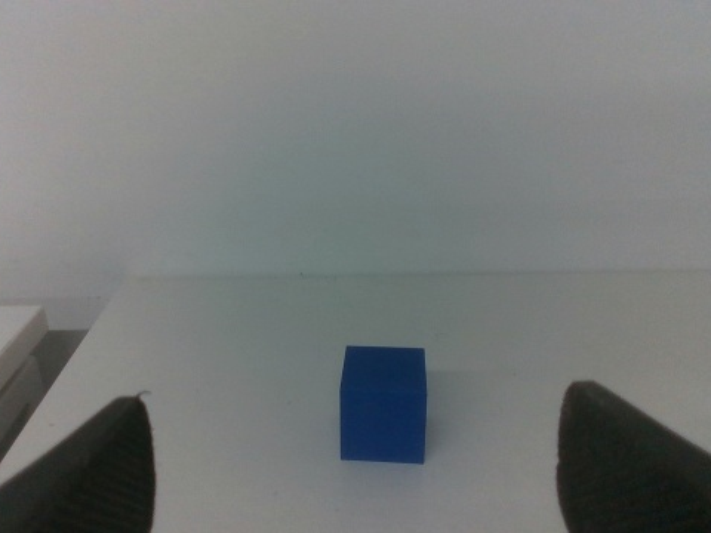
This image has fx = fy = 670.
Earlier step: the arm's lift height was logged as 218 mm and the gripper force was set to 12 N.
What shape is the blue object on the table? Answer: It is shaped like a cube.
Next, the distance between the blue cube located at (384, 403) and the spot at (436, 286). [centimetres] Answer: 25.6 cm
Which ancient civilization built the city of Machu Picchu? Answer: The Inca built Machu Picchu.
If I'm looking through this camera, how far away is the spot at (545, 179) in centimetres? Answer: 61.3 cm
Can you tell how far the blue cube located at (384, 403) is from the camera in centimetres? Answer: 38.4 cm
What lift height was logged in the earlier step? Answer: 218 mm
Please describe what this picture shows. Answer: A blue cube sits on a white table in front of a pale wall, with two dark gripper fingers at the lower edges of the view.
